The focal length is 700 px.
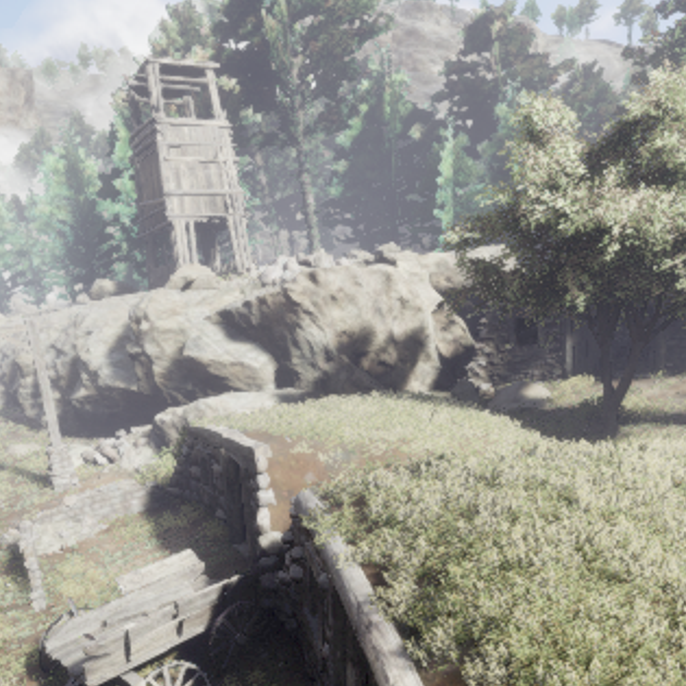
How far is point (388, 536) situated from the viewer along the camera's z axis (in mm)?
7682

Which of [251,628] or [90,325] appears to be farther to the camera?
[90,325]

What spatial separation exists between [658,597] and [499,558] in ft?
4.73

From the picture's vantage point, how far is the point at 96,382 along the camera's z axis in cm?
2427

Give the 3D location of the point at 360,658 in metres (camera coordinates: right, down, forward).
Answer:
(0.21, 3.79, 7.85)

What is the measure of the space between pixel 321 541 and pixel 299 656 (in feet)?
11.0

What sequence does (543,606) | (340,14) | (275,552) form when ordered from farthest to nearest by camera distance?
(340,14), (275,552), (543,606)

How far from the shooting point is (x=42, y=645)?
10.2m

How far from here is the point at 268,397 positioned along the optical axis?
21.3 metres

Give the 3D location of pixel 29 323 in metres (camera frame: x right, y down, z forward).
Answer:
(-8.67, -0.44, 19.31)

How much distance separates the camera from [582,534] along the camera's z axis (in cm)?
635

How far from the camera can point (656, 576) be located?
5.67 metres

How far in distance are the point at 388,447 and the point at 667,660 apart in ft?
28.1

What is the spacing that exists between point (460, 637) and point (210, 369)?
17034 mm

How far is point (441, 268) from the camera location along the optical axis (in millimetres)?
25093

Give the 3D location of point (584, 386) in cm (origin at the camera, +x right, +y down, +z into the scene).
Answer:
(682, 136, 2004)

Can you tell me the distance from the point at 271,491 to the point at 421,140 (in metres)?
32.2

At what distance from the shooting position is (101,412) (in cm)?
2459

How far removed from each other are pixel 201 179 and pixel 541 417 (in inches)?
728

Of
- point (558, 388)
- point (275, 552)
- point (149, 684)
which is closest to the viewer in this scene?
point (149, 684)

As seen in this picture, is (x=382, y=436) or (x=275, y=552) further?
(x=382, y=436)

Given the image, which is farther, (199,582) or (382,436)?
(382,436)

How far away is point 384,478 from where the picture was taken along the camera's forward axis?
9.25 meters
